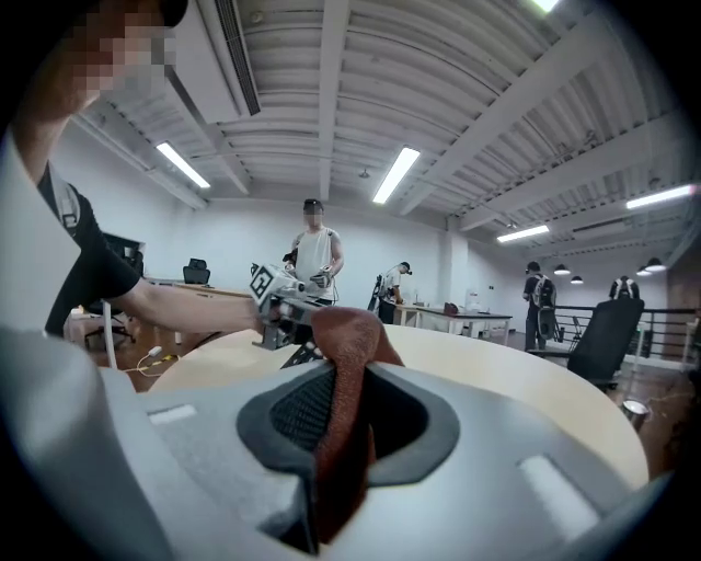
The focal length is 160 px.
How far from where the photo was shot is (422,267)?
3.68 meters

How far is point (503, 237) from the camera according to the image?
112.12 inches

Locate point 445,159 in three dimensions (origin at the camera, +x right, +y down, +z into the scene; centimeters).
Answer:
(136.8, -178.2, 191.3)

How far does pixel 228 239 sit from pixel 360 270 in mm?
3042

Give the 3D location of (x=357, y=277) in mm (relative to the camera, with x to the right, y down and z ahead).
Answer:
(120, -63, 3473)

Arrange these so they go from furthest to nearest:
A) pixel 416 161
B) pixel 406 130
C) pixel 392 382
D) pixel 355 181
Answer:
1. pixel 355 181
2. pixel 416 161
3. pixel 406 130
4. pixel 392 382

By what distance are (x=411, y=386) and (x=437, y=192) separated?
3760mm

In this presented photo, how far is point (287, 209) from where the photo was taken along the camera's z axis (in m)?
3.28

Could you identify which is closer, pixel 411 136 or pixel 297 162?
pixel 411 136

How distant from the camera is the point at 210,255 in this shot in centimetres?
307.4

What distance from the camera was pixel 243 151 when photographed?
213.9cm

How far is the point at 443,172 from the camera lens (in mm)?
2050

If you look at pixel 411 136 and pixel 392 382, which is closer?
pixel 392 382

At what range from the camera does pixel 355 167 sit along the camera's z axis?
8.407 ft

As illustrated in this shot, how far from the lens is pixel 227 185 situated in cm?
302.6

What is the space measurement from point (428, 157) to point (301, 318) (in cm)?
294.5

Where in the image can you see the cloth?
(345,363)

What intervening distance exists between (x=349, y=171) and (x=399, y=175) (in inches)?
48.95
